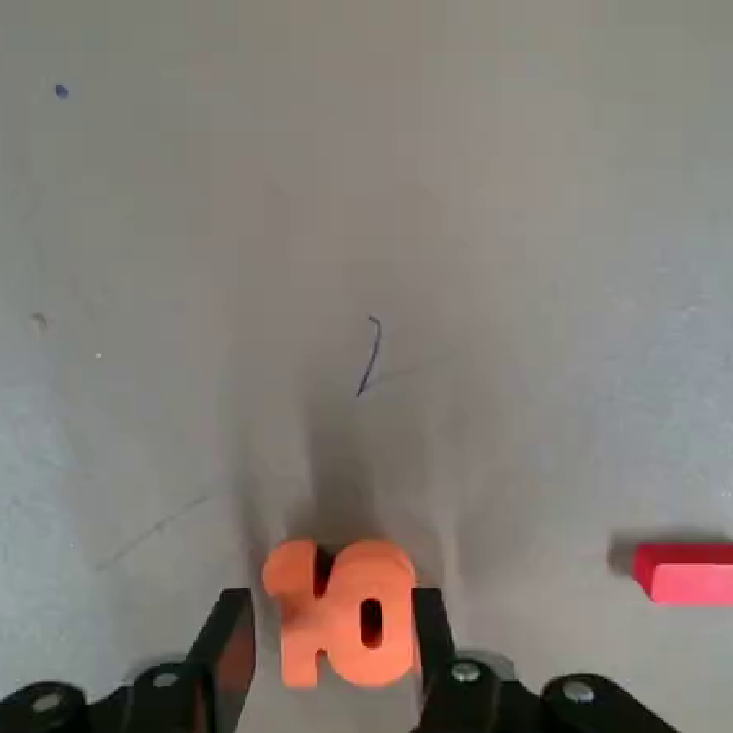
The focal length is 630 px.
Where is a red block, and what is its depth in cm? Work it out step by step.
Position in the image: (683, 575)
Edge pixels: (706, 544), (706, 604)
Apparent size = 604 - 544 = 60 px
Real size ≈ 1.6 cm
Depth = focal length × real size / apparent size = 630 × 1.6 / 60 = 16.8 cm
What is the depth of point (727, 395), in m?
0.164
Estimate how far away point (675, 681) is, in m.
0.180
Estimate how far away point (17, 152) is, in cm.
15.5
